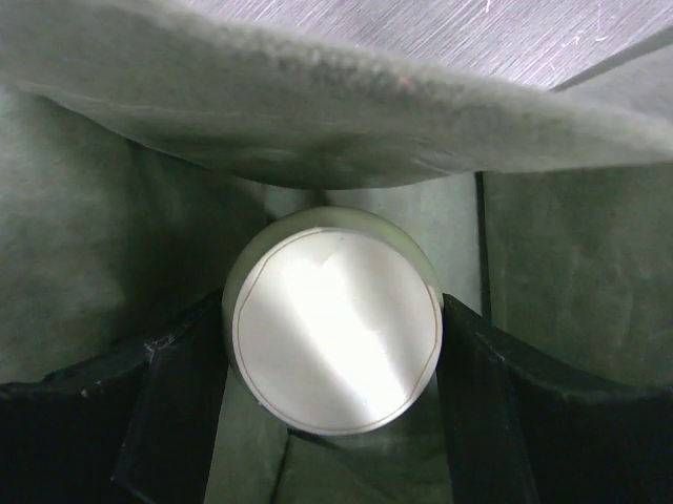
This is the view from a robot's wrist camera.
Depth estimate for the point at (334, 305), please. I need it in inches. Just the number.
4.4
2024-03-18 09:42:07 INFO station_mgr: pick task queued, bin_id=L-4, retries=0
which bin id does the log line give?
the bin id is L-4.
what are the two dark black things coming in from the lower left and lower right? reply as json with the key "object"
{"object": "gripper fingers"}
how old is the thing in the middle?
can't tell from a photo
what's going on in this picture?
a gripper is holding a round object with a shiny white top, with dark green fabric-like material around it.
